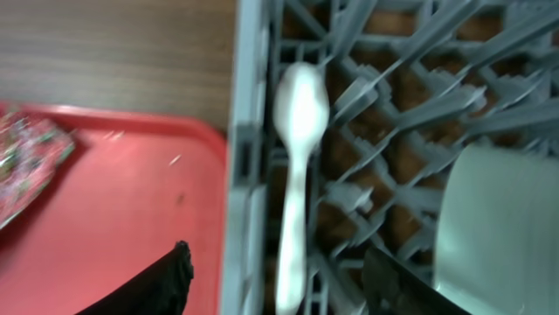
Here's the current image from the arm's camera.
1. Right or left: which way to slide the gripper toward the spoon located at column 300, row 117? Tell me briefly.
Should be right.
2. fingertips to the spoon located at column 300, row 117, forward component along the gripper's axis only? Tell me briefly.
I'd say 6.8 centimetres.
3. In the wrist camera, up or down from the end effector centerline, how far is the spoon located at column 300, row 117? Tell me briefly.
2.9 centimetres up.
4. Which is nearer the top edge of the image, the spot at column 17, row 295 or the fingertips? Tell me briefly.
The fingertips are nearer the top of the image than the spot at column 17, row 295.
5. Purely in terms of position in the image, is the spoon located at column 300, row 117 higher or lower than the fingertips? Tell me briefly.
In the image, the spoon located at column 300, row 117 appears higher than the fingertips.
